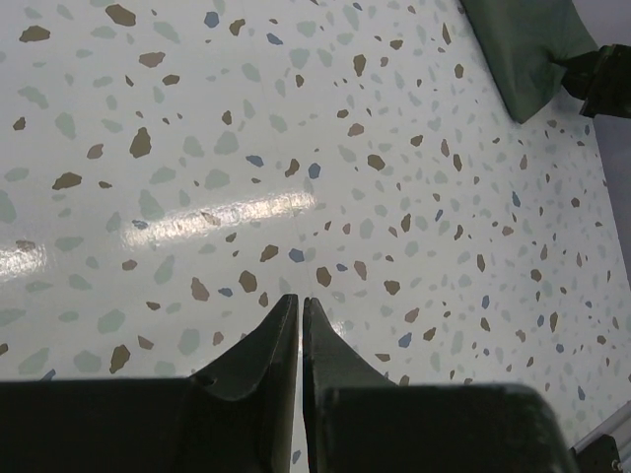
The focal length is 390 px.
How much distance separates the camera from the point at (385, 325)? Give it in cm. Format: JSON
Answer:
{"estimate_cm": 38.1}
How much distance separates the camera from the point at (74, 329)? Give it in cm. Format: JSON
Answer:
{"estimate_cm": 26.8}
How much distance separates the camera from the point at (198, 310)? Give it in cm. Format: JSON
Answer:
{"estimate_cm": 30.6}
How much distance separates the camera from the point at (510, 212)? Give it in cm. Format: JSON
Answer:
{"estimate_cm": 47.2}
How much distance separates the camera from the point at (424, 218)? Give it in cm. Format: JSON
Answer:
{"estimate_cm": 41.3}
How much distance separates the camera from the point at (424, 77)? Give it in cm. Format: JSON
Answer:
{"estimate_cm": 42.8}
